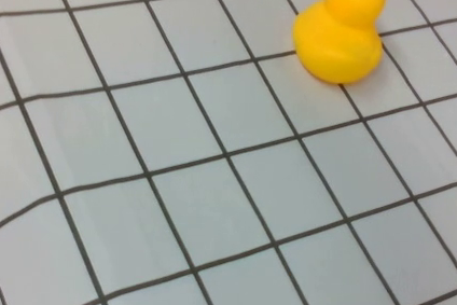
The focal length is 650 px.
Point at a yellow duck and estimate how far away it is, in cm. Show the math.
Position in the image: (337, 41)
Endpoints: (320, 1), (380, 59)
Size in pixels = sqrt((380 - 320)**2 + (59 - 1)**2) = 83 px
Real size ~ 4.1 cm
Distance from the camera = focal length * real size / size in pixels = 650 * 4.1 / 83 = 32.1 cm
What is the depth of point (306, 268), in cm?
27.0
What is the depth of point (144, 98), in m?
0.291
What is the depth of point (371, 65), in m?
0.323
